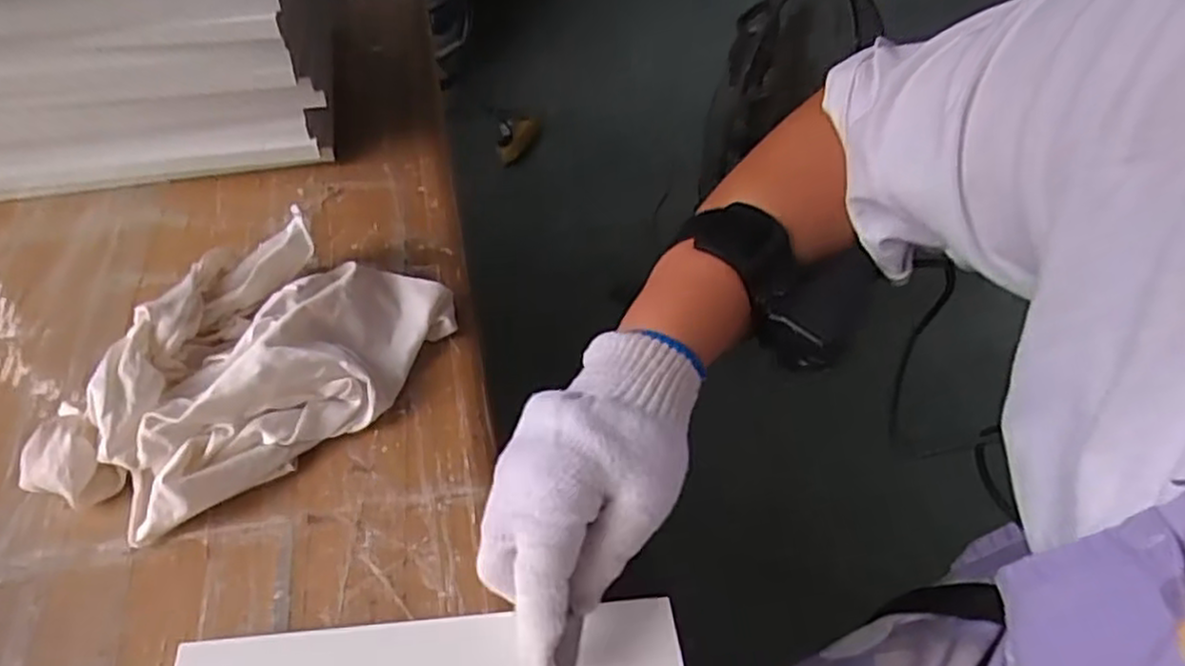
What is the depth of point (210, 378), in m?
0.37
